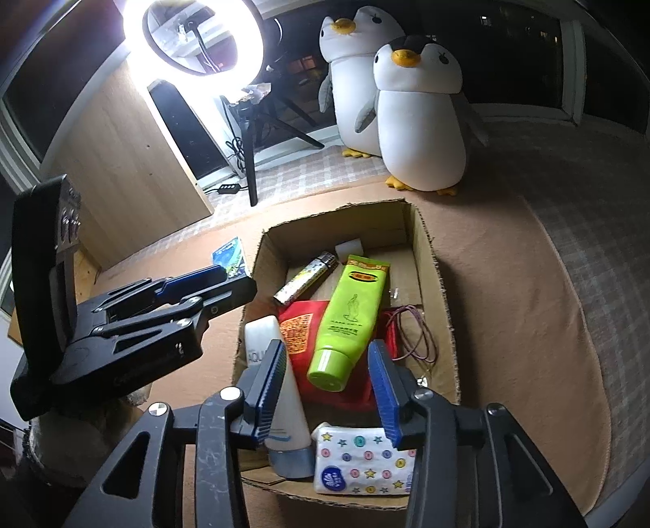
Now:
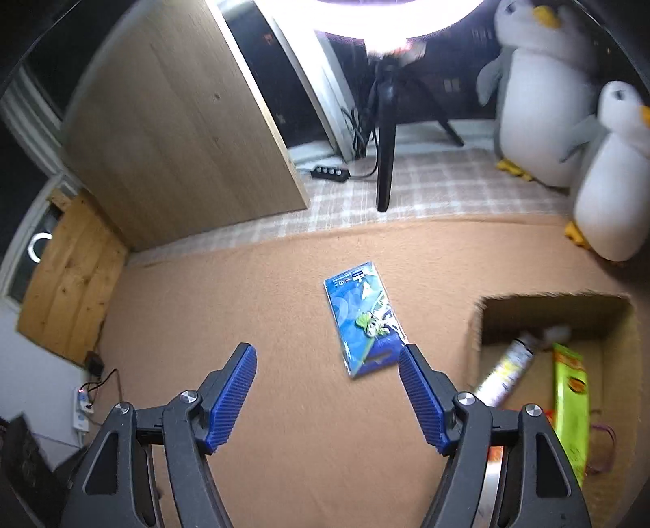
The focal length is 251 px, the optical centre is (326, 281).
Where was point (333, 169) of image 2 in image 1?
[230, 185]
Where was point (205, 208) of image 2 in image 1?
[148, 225]
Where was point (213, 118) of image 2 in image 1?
[147, 160]
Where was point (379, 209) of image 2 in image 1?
[251, 205]
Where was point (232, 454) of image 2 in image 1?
hidden
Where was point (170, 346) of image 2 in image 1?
hidden
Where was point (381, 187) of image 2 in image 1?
[250, 189]
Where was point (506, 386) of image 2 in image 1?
[298, 284]
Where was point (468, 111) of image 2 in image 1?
[327, 119]
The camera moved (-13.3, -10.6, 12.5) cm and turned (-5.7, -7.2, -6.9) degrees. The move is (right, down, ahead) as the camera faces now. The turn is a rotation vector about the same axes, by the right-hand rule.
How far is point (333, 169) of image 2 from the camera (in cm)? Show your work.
In image 1: (230, 185)
Lens distortion: too large to triangulate
Depth by eye ≈ 37.7 cm
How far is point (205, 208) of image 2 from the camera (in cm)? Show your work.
In image 1: (148, 225)
Lens distortion: too large to triangulate
Depth by eye ≈ 40.0 cm
